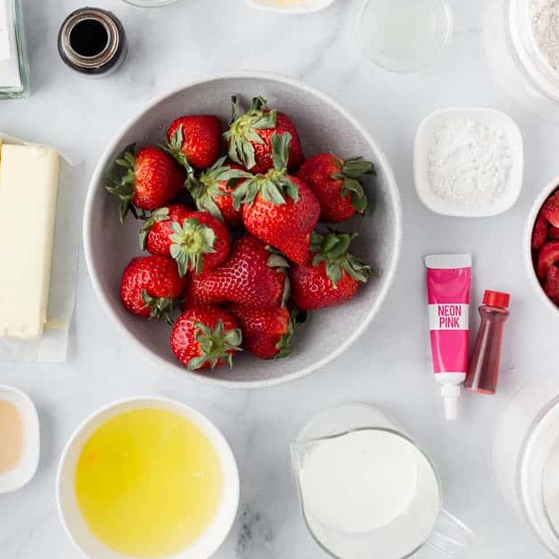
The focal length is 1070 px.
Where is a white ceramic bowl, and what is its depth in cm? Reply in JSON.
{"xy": [316, 137], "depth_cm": 64.3}
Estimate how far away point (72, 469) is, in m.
0.645
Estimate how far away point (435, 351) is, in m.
0.657
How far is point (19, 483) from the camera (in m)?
0.671
